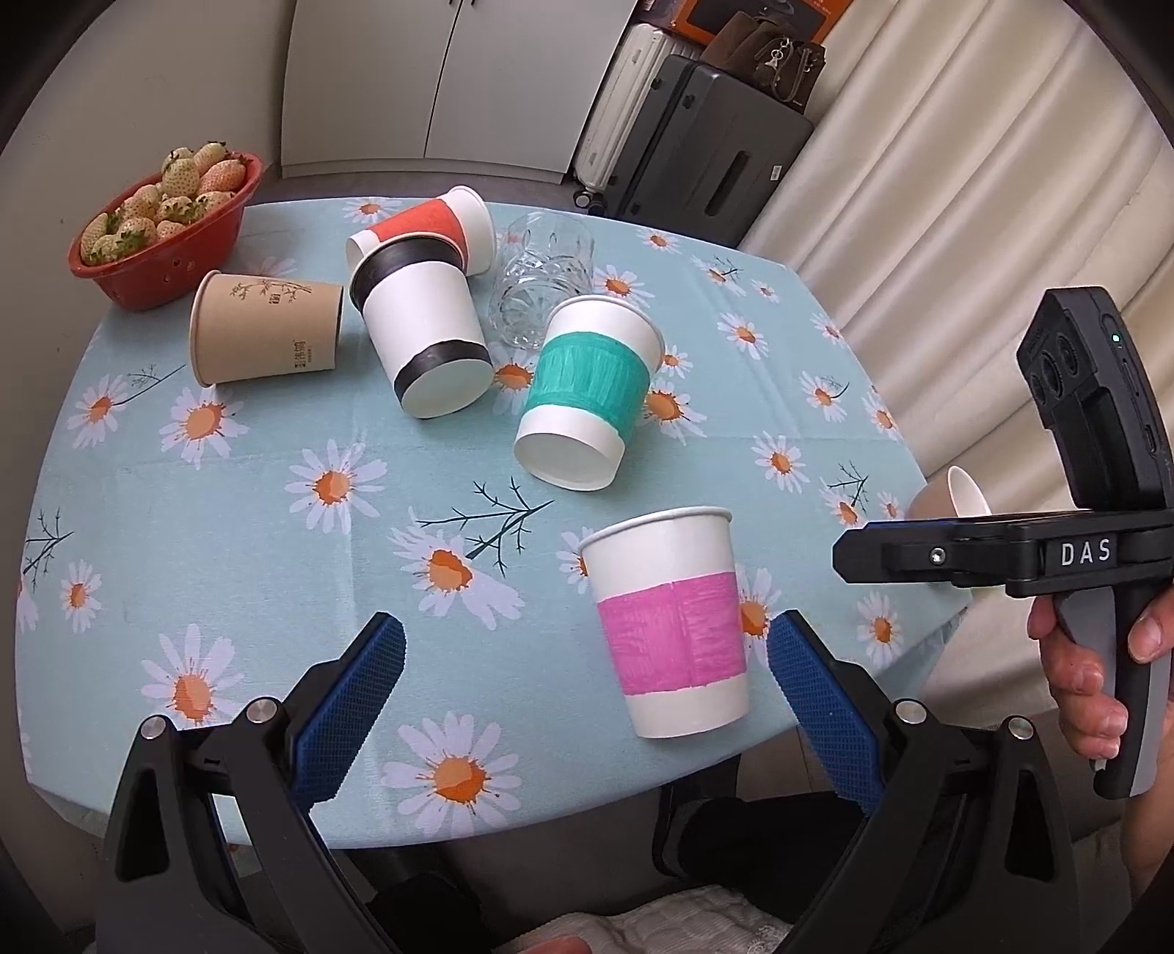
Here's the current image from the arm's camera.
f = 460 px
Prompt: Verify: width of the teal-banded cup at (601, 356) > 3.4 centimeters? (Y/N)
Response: Y.

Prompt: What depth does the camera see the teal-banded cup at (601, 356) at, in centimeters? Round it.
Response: 22 centimeters.

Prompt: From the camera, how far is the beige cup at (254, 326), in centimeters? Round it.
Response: 18 centimeters.

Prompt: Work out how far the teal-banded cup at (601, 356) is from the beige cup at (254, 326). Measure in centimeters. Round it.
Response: 19 centimeters.

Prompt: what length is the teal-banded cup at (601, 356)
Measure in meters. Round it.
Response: 0.11 meters.

